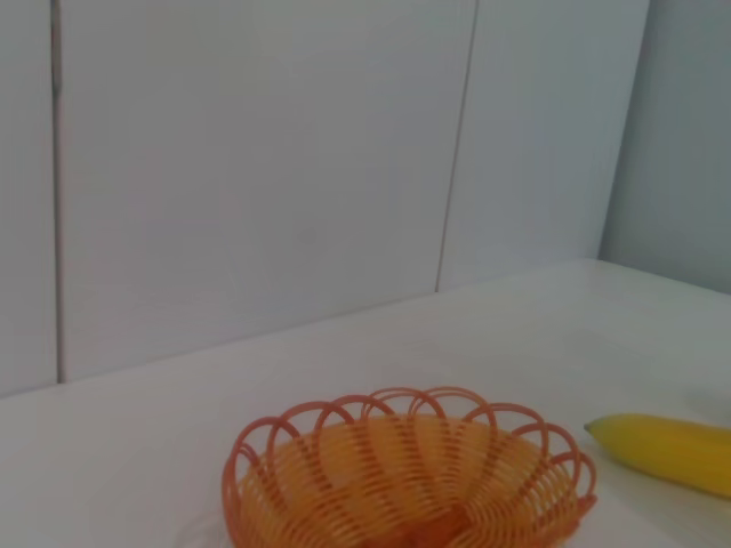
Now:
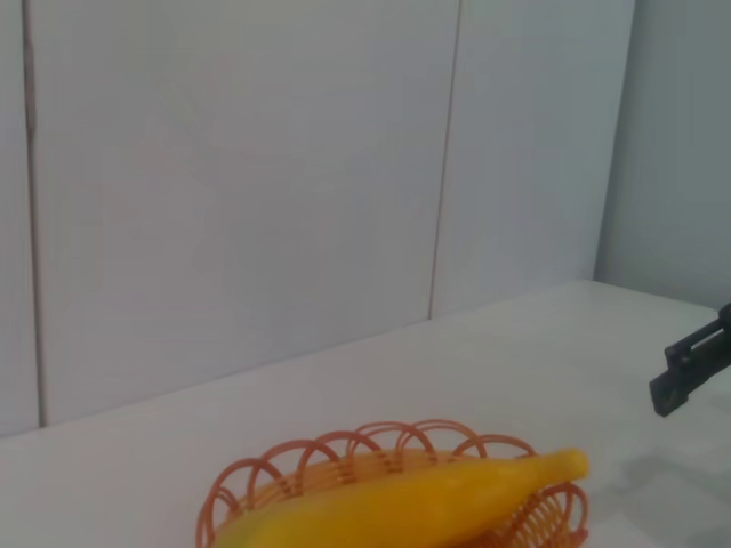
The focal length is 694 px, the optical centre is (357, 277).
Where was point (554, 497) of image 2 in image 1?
[562, 464]
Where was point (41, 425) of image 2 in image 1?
[60, 380]
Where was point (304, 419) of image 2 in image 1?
[315, 384]
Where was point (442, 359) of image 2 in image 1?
[449, 331]
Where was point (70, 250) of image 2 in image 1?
[92, 210]
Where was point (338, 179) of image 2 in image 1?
[354, 150]
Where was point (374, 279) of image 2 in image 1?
[384, 250]
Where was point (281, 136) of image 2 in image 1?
[300, 104]
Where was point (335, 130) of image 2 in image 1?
[352, 100]
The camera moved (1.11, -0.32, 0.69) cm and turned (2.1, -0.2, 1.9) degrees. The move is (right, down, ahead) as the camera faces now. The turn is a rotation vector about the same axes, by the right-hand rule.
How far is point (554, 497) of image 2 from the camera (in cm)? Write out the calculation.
Match in image 1: (562, 464)
Lens distortion: small
Without the rotation = (562, 464) rotated by (-2.1, 0.2, -1.9) degrees = (573, 485)
Parallax in x = 573 − 554 = 19 px
Pixels from centre = 573 − 357 = 216 px
Depth = (focal length × move right − pixels from centre × move ahead) ÷ parallax = (694 × 1.11 − 216 × 0.69) ÷ 19 = (770.34 − 149.04) ÷ 19 = 621.3 ÷ 19 = 32.7 cm
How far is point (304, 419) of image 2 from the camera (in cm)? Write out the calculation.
Match in image 1: (315, 384)
Lens distortion: small
Without the rotation = (315, 384) rotated by (-2.1, 0.2, -1.9) degrees = (321, 411)
Parallax in x = 321 − 304 = 17 px
Pixels from centre = 321 − 357 = -36 px
Depth = (focal length × move right − pixels from centre × move ahead) ÷ parallax = (694 × 1.11 − (-36) × 0.69) ÷ 17 = (770.34 − (-24.84)) ÷ 17 = 795.18 ÷ 17 = 46.8 cm
